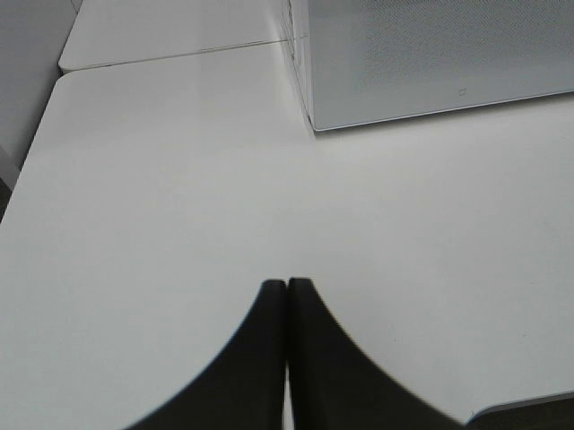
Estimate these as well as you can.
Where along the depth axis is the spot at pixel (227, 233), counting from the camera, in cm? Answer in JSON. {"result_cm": 44.0}
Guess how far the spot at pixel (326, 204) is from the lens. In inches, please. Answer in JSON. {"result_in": 17.8}
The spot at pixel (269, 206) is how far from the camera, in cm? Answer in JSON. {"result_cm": 45.8}
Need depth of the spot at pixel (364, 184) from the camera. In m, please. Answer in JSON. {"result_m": 0.464}
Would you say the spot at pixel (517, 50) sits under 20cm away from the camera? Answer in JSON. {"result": false}
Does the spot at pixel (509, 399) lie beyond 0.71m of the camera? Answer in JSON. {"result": false}
